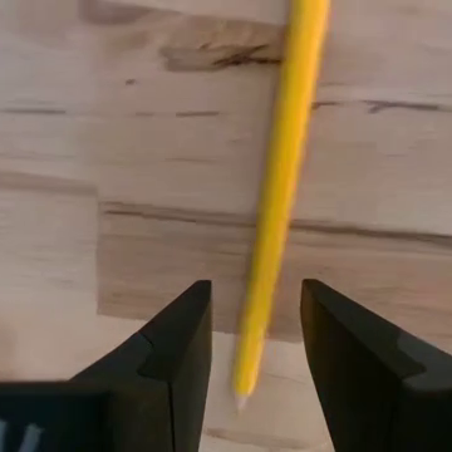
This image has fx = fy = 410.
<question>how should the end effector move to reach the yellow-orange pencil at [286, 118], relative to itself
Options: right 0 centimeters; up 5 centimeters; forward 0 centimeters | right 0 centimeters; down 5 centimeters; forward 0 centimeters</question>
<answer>right 0 centimeters; up 5 centimeters; forward 0 centimeters</answer>
